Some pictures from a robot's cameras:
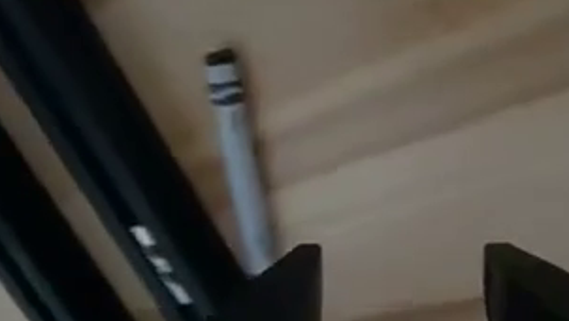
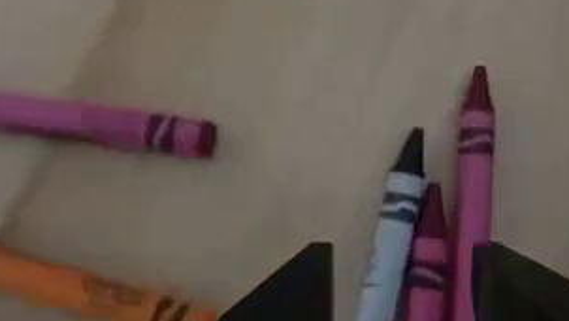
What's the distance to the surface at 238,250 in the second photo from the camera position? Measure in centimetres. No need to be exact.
about 14 cm
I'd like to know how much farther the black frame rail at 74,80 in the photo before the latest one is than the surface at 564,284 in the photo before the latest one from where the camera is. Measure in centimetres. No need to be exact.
about 9 cm
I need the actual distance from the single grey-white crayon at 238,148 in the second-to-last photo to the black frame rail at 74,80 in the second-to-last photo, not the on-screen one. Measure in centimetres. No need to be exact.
about 5 cm
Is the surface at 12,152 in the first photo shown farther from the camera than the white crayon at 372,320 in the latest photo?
yes
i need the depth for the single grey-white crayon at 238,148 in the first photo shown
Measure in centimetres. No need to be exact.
about 17 cm
